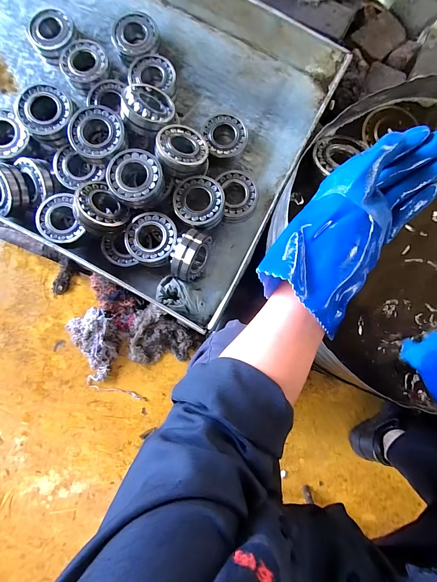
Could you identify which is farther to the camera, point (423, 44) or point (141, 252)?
point (423, 44)

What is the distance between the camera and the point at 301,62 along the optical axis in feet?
2.307

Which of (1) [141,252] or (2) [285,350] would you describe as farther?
(1) [141,252]

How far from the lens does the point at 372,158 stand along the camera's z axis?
27.3 cm

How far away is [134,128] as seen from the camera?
0.626m

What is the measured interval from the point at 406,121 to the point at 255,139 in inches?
12.87

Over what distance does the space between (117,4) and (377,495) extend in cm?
145.1

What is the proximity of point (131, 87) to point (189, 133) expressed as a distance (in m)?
0.145

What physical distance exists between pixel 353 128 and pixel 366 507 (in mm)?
950

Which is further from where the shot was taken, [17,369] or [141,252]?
[17,369]

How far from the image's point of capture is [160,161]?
60.9 centimetres

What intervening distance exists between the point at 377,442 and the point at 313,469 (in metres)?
0.192

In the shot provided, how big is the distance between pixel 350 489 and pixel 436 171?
84.0cm

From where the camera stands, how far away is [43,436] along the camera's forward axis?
788 millimetres

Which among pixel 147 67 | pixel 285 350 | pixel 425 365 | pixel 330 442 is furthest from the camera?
pixel 330 442

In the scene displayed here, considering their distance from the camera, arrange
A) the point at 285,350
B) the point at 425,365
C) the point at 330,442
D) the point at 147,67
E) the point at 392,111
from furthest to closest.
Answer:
1. the point at 330,442
2. the point at 147,67
3. the point at 392,111
4. the point at 425,365
5. the point at 285,350

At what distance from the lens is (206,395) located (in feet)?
0.830

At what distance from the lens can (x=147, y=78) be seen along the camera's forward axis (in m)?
0.687

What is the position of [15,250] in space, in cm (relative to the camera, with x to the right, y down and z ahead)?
(-57.1, -11.4, 80.1)

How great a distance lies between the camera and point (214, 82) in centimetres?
72.9

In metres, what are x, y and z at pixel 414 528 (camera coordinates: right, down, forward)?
(0.327, 0.397, 0.474)

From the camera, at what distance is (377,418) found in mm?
771

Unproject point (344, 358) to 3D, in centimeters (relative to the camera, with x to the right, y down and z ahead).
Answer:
(22.3, 12.0, 50.1)
